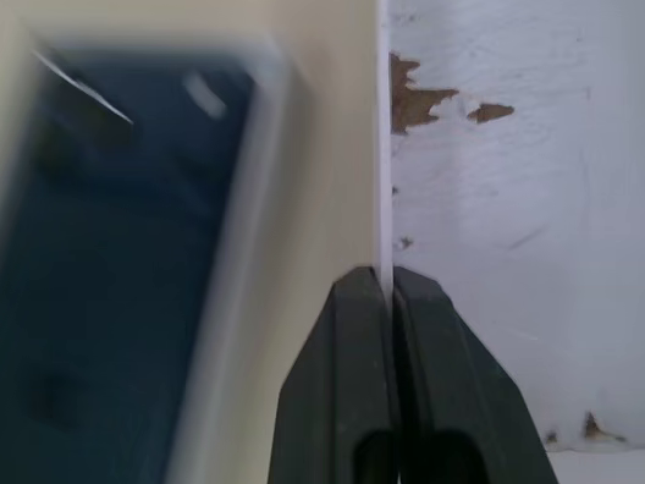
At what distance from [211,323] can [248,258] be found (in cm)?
2.1

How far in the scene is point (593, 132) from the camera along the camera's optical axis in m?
0.121

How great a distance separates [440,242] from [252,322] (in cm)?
5.6

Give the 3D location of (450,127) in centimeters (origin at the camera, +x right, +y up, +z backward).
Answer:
(3.3, 2.9, -12.2)

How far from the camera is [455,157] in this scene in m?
0.121

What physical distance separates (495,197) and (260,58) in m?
0.082

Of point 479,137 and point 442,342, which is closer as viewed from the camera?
point 442,342

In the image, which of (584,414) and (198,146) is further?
(198,146)

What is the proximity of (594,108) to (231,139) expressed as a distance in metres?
0.101

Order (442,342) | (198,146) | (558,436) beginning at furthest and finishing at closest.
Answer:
(198,146) → (558,436) → (442,342)

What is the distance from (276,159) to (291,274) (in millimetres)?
34

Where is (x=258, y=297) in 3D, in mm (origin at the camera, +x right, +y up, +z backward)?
(-18, -16, -136)

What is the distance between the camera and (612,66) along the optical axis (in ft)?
0.411

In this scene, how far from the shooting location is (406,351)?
0.226ft

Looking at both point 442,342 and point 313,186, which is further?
point 313,186

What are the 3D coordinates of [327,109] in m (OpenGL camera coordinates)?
(0.002, 0.038, -0.138)

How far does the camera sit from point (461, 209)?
0.117 meters

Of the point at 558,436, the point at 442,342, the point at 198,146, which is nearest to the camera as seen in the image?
the point at 442,342

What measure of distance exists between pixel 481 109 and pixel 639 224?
48mm

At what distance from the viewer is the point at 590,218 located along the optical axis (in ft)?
0.378

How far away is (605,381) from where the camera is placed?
106 mm

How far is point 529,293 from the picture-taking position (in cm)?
11.0

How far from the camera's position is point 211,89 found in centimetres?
14.9
